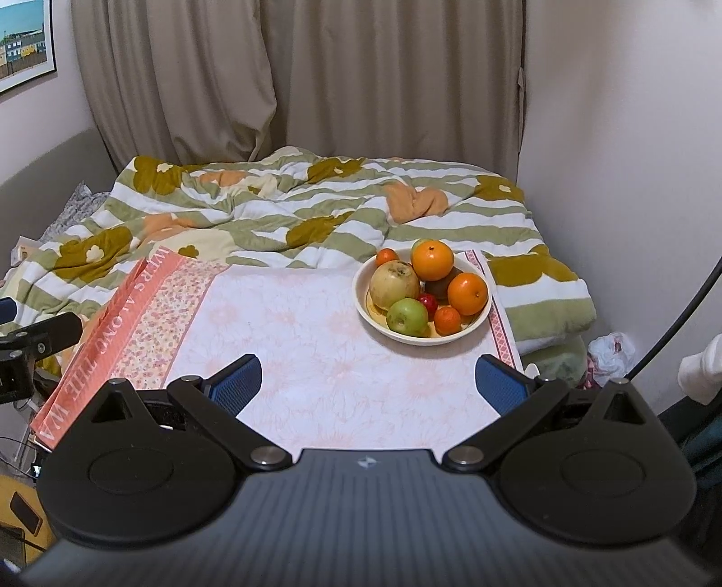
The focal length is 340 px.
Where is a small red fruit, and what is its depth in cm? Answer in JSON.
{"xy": [427, 304], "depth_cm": 44.9}
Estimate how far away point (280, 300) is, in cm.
50.9
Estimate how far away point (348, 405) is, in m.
0.372
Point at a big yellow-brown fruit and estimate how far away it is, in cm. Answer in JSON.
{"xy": [394, 280], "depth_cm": 44.5}
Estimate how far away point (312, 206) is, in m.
1.096
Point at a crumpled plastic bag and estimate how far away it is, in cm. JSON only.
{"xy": [608, 350], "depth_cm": 69.7}
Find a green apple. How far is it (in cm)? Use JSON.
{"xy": [407, 316], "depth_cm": 41.3}
